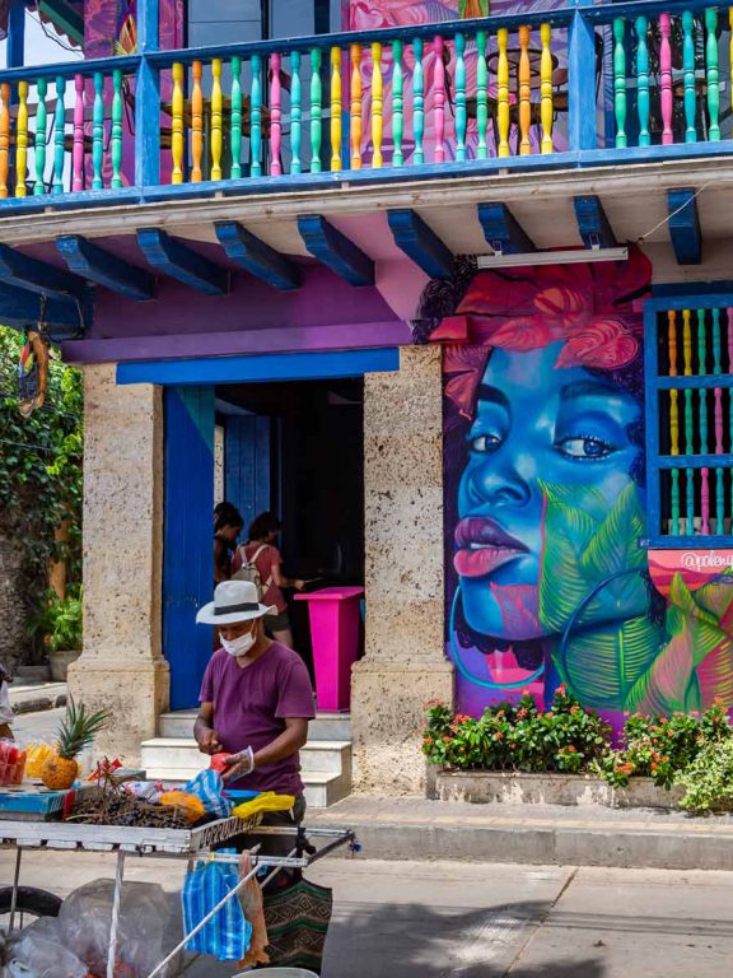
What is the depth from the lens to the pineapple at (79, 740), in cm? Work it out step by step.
Edge pixels: (85, 704), (52, 790)
Actual size parallel to the image plane ≈ 39.8 cm
Apparent size = √((85 - 52)² + (790 - 704)²) = 92 px
Focal length ≈ 1180 px
Depth = focal length · actual size / apparent size = 1180 · 39.8 / 92 = 510.5 cm
